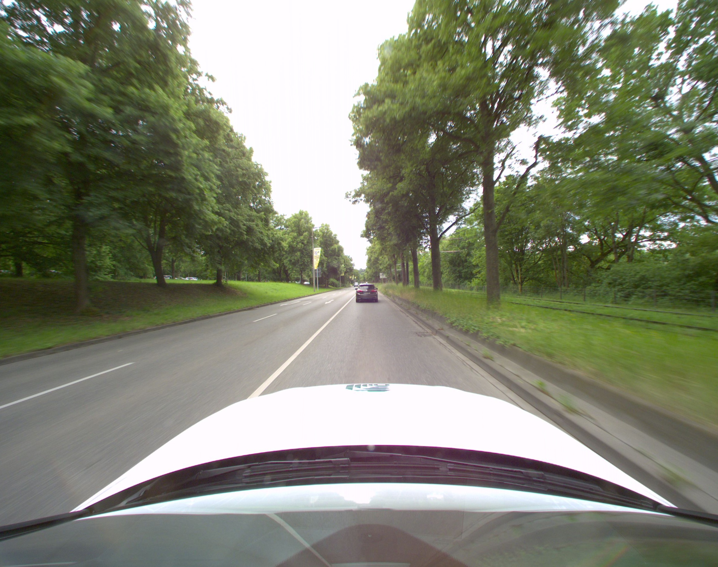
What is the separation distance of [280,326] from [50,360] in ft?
18.1

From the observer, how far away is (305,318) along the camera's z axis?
466 inches

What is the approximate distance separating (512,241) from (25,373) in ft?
115

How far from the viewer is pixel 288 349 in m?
6.28

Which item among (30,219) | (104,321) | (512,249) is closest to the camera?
(30,219)

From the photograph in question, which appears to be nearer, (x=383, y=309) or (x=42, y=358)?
(x=42, y=358)

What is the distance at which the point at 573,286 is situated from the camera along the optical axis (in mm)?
24456

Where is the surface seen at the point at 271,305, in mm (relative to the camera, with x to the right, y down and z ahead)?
(-7694, 1913, 22383)

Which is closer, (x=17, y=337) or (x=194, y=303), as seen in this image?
(x=17, y=337)

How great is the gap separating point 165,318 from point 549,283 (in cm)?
3674

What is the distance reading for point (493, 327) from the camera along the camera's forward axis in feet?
18.4

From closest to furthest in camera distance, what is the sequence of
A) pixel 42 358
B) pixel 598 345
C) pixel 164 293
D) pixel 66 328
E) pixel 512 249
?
pixel 598 345, pixel 42 358, pixel 66 328, pixel 164 293, pixel 512 249

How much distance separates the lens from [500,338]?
505cm

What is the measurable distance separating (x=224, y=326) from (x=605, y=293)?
2565 centimetres

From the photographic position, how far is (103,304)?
1317 centimetres

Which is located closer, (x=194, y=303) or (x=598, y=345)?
(x=598, y=345)

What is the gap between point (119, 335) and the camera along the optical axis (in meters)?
8.73

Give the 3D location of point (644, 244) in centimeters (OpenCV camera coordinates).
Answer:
(2994, -398, 2864)

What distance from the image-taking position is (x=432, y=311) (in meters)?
10.2

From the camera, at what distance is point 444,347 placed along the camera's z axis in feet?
20.5

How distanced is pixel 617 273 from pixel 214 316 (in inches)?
1069

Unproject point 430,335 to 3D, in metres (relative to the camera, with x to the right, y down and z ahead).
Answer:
(1.89, 1.51, 7.64)

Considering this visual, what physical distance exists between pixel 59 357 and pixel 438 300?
1141 centimetres
